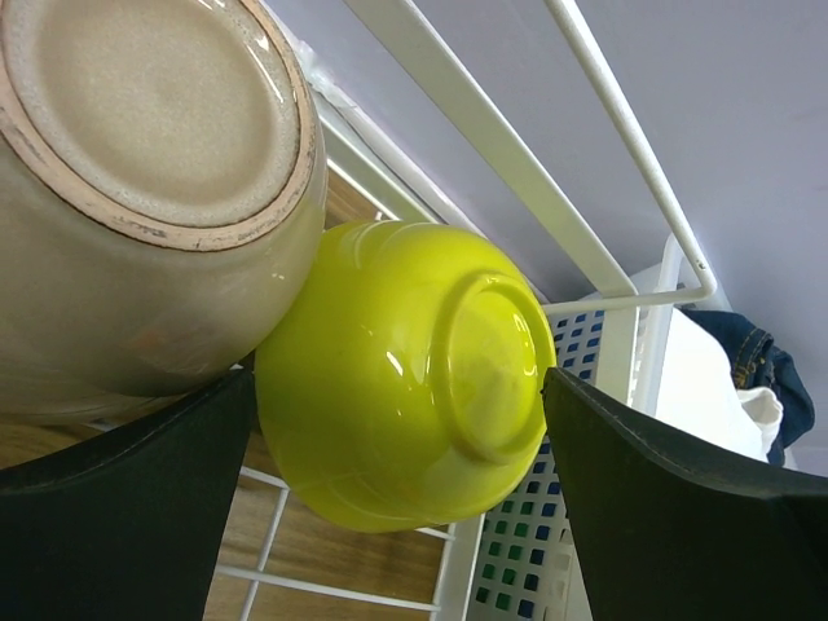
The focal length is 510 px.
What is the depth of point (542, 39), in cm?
20.4
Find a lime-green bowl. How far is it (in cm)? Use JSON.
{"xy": [409, 355], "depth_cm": 13.4}
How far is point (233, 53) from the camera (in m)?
0.088
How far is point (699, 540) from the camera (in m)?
0.067
